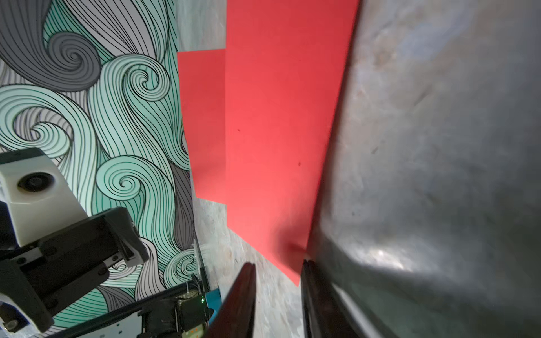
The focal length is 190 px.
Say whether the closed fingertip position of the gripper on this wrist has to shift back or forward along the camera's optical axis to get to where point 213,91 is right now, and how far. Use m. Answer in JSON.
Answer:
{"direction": "forward", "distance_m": 0.045}

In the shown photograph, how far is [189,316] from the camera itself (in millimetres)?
483

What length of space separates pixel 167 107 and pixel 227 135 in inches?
23.05

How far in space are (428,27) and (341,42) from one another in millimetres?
23

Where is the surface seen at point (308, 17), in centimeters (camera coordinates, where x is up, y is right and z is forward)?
(5.0, 1.2, 6.8)

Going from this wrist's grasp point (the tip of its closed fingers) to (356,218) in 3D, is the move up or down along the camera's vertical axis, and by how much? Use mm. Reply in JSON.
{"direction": "up", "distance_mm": 34}

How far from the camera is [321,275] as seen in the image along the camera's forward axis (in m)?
0.084

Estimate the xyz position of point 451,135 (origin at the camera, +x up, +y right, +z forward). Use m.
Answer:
(0.006, 0.038, 0.041)

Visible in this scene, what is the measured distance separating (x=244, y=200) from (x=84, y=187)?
27.05 inches

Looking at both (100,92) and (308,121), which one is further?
(100,92)

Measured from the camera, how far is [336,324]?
6.2 cm

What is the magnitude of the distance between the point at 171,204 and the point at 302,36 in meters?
0.756

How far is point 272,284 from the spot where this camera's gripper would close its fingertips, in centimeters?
5.2

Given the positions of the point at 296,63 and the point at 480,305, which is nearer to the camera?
the point at 480,305

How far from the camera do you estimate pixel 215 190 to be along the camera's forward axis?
17.0 cm

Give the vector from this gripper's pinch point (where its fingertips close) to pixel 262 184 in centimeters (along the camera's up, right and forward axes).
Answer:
(4.2, -0.8, 1.0)

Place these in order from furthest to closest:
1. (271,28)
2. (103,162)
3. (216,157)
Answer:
(103,162) > (216,157) > (271,28)

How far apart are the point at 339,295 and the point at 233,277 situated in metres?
0.210

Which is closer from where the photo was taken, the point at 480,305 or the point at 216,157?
the point at 480,305

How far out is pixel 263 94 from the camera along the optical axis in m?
0.093

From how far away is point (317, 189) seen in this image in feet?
0.260

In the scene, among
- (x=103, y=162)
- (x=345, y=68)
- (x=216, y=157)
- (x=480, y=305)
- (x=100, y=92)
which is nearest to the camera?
(x=480, y=305)

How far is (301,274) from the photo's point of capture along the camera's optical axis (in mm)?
92

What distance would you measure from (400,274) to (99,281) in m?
0.315

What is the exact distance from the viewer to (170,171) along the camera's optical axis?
2.157 ft

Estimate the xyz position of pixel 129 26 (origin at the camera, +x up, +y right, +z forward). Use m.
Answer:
(0.342, -0.383, 0.496)

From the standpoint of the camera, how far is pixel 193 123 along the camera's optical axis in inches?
6.08
